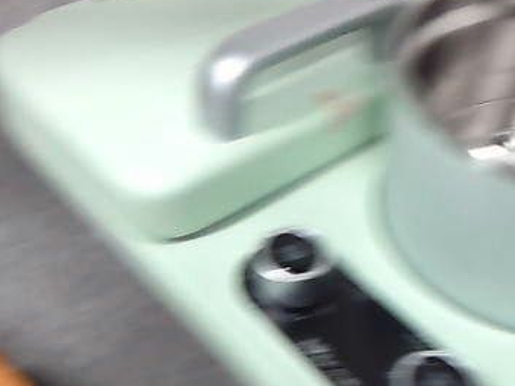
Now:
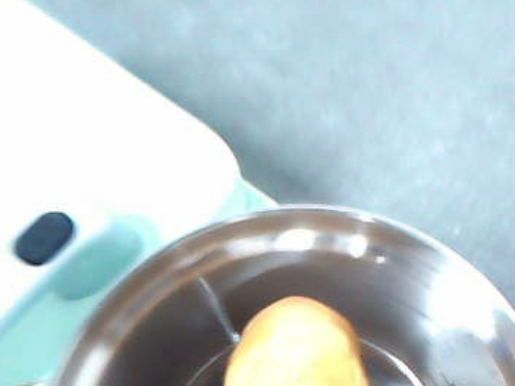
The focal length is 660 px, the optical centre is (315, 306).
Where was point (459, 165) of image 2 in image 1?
out of view
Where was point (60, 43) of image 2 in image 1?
out of view
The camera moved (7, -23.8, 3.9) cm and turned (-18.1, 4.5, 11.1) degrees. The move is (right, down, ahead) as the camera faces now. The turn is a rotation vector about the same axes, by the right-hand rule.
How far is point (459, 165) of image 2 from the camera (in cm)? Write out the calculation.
Same point in image 1: out of view, so can't triangulate
Depth ≈ 39.3 cm
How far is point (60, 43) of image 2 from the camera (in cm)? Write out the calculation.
Same point in image 1: out of view, so can't triangulate
Depth ≈ 30.2 cm
